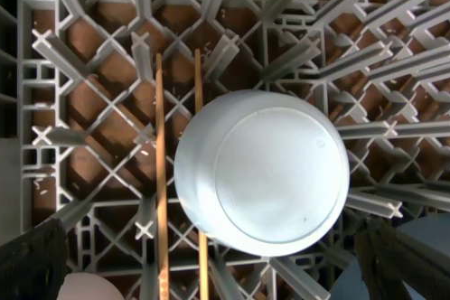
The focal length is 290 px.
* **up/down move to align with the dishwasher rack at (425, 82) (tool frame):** 0.001 metres up
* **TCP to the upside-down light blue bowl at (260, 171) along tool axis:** 0.077 metres
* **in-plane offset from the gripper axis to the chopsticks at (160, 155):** 0.036 metres to the left and 0.040 metres down
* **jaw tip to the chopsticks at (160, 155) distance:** 0.144 metres
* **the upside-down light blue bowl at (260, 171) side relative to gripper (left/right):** Right
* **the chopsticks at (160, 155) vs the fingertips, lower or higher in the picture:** Higher
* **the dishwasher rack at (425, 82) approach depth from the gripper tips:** 0.208 metres
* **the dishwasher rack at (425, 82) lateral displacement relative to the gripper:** 0.212 metres to the right
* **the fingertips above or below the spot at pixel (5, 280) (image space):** Above
